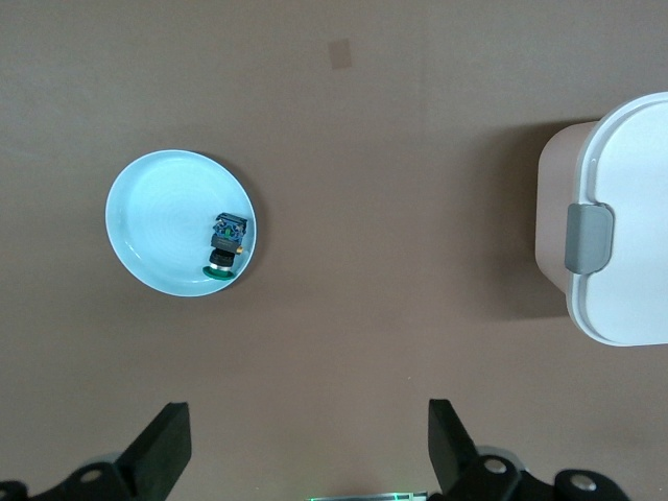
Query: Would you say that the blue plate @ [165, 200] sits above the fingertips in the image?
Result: Yes.
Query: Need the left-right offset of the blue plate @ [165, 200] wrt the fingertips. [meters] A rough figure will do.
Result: For the fingers to line up with the blue plate @ [165, 200], the hand should shift 0.20 meters to the left.
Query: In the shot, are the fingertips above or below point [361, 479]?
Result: The fingertips appear above point [361, 479] in the shot.
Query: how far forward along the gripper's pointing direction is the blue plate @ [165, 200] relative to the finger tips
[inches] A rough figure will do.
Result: Looking down the gripper's axis, the fingertips are behind the blue plate @ [165, 200] by 14 inches.
